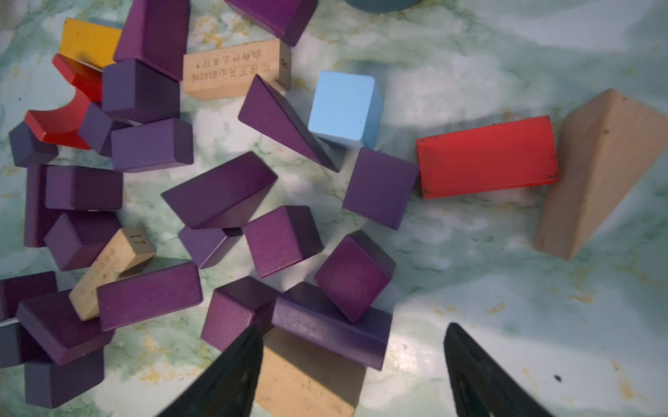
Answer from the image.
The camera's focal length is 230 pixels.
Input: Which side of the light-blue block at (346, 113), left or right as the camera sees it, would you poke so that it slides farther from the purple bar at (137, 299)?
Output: left
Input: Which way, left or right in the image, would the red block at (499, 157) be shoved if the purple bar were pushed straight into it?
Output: right
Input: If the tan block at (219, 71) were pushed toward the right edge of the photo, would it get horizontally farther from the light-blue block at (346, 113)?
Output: no
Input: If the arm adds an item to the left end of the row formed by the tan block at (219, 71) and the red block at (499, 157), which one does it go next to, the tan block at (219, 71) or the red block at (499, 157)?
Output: the tan block
